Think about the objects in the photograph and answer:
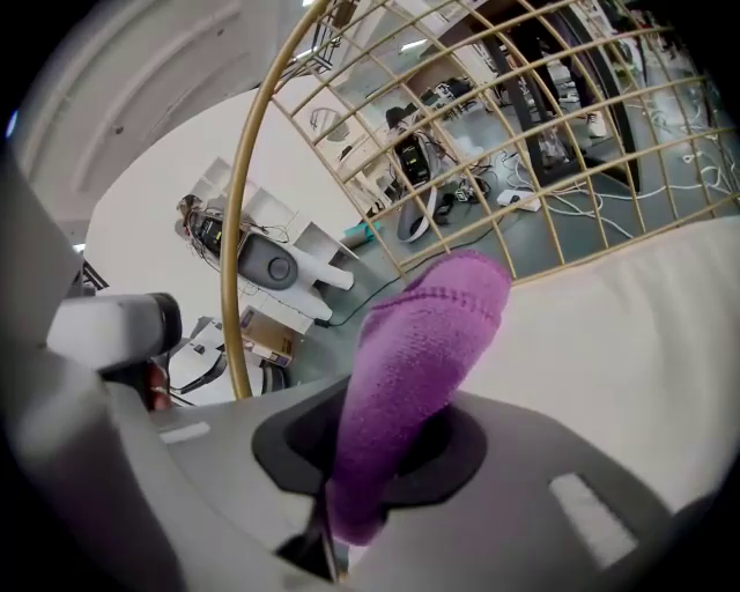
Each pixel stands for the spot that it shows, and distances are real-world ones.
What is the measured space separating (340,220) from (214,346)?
76.87 inches

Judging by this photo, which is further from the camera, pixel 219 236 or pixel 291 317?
pixel 291 317

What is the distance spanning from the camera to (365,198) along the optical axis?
2.079 metres

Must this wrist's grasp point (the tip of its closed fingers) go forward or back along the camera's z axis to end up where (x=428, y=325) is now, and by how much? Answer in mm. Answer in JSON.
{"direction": "back", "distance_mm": 48}

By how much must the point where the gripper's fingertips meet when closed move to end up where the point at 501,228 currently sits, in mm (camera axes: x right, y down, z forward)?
(566, -333, 534)

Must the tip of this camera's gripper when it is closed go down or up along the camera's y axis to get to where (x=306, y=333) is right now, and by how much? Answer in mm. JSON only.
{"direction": "down", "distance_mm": 357}

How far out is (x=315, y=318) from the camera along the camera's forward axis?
4.220 feet

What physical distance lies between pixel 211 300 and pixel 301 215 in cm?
143.4

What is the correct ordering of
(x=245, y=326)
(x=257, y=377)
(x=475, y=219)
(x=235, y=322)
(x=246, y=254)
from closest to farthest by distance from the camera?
1. (x=235, y=322)
2. (x=475, y=219)
3. (x=246, y=254)
4. (x=257, y=377)
5. (x=245, y=326)

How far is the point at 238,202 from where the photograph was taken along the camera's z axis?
0.106 meters

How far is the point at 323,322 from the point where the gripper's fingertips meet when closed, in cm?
123.1

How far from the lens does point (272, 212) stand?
5.302ft

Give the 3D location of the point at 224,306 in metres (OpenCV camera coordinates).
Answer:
(-0.111, 0.011, 0.107)

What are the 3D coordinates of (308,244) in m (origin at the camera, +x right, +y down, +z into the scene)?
(-0.787, -0.571, 1.980)

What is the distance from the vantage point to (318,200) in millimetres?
1856

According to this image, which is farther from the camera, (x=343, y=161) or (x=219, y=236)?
(x=343, y=161)

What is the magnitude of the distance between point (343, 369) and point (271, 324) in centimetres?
128.3

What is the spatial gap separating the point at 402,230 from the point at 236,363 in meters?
1.299

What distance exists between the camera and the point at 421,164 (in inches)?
42.43

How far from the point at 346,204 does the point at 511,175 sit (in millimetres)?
1801

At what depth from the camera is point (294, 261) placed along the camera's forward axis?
1.087 meters

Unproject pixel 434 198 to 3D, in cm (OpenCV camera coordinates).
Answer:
(40.8, -63.5, 106.2)

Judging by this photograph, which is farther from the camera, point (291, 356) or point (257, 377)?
point (291, 356)

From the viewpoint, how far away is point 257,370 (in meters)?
1.297

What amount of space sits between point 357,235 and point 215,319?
6.138 ft

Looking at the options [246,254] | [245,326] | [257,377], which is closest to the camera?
[246,254]

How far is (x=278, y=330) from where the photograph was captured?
5.936ft
